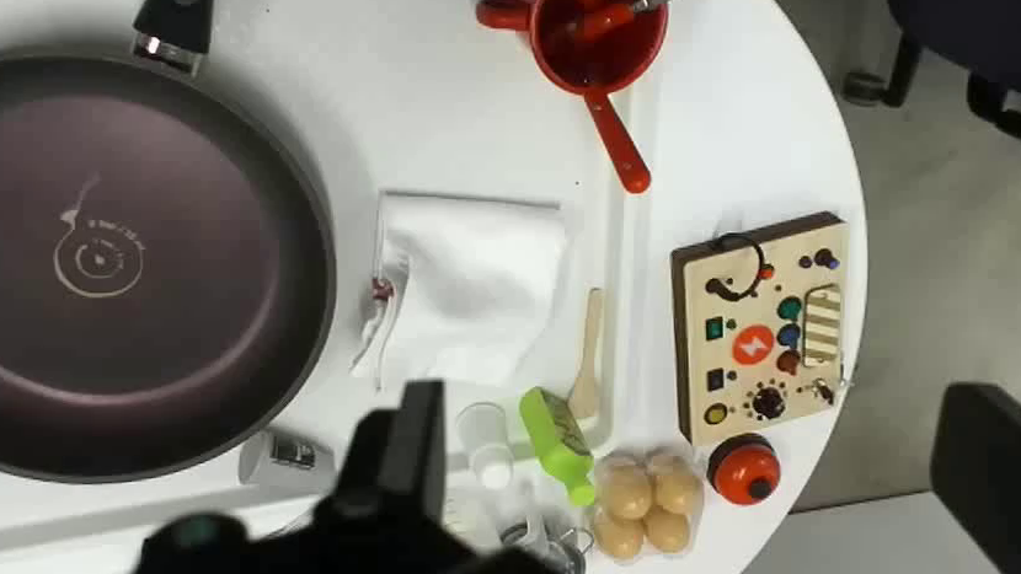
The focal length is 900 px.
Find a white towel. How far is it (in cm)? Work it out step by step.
Position in the image: (469, 251)
Opposite edges: (448, 378), (477, 199)
Span in pixels = √((477 − 448)² + (378 − 199)²) = 181 px
Real span ≈ 14.7 cm
Depth = focal length × real span / span in pixels = 900 × 14.7 / 181 = 73.1 cm
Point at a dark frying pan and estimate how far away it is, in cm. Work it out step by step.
Position in the image: (75, 255)
Opposite edges: (1, 55), (274, 415)
Span in pixels = √((274 − 1)² + (415 − 55)²) = 452 px
Real span ≈ 29.7 cm
Depth = focal length × real span / span in pixels = 900 × 29.7 / 452 = 59.1 cm
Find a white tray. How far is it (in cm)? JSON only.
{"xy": [409, 91], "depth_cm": 63.2}
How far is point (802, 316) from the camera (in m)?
0.78
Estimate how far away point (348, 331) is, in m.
0.71
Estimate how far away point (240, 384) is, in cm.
68.9
